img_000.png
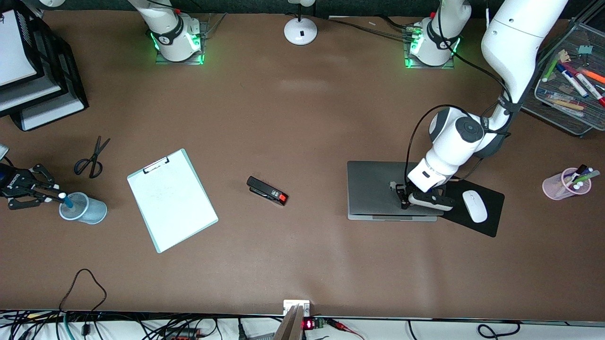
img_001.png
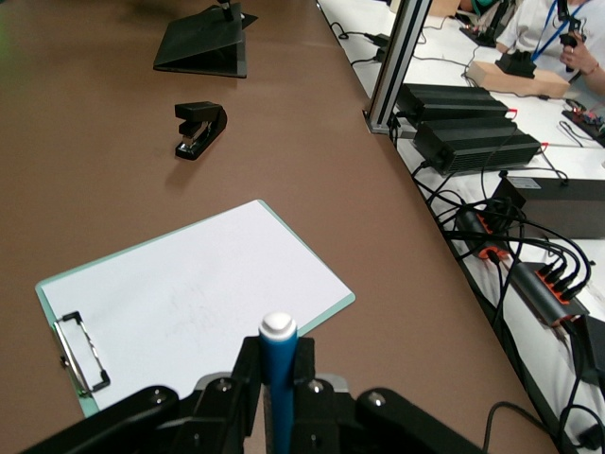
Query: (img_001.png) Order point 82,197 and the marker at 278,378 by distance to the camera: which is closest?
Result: The marker at 278,378
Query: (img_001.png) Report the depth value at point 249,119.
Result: 29.4 inches
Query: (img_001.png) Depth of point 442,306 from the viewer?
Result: 19.2 inches
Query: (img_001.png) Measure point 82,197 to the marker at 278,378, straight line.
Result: 19.5 inches
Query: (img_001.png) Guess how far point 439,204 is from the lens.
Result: 25.8 inches
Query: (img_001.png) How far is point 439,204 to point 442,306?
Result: 9.1 inches
